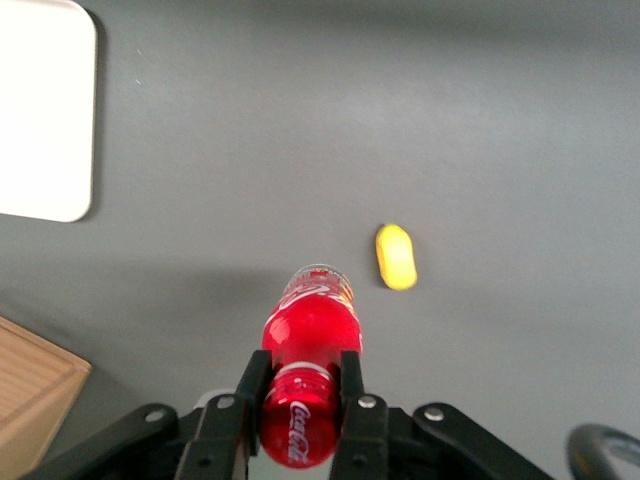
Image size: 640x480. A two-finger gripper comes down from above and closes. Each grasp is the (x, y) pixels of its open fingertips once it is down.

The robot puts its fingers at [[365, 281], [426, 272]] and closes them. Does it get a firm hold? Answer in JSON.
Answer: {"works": true}

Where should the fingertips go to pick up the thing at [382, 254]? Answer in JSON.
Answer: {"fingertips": [[370, 258], [416, 251]]}

